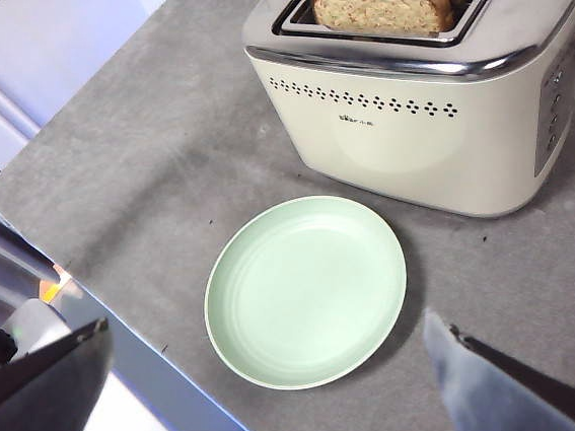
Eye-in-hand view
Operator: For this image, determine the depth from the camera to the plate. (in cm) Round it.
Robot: Approximately 44 centimeters
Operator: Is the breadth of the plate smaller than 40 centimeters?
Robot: Yes
